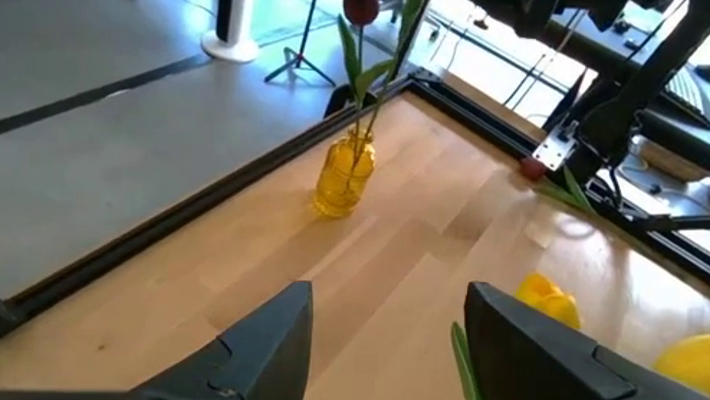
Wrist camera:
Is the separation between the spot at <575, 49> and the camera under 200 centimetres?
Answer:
yes
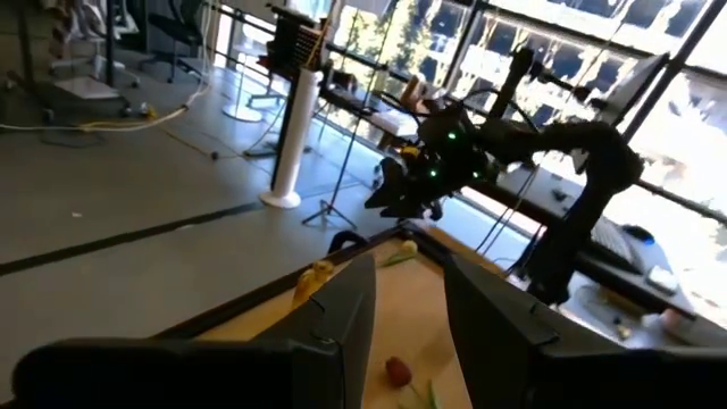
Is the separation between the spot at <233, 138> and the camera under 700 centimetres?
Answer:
yes
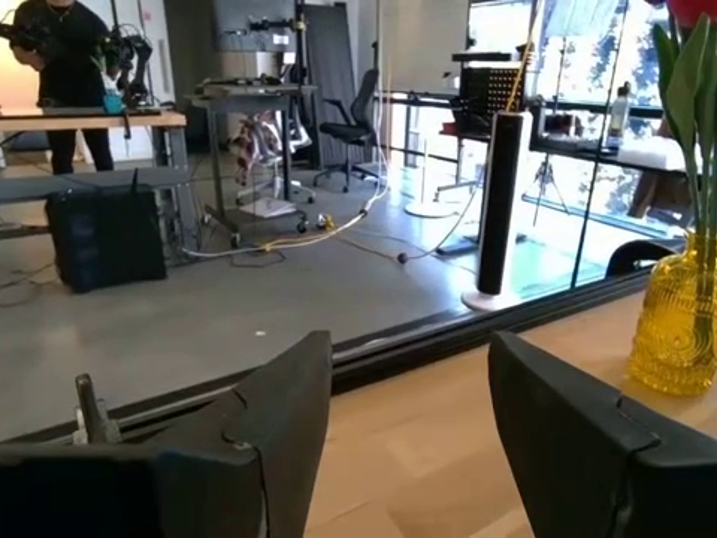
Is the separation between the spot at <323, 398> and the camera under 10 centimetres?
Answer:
yes
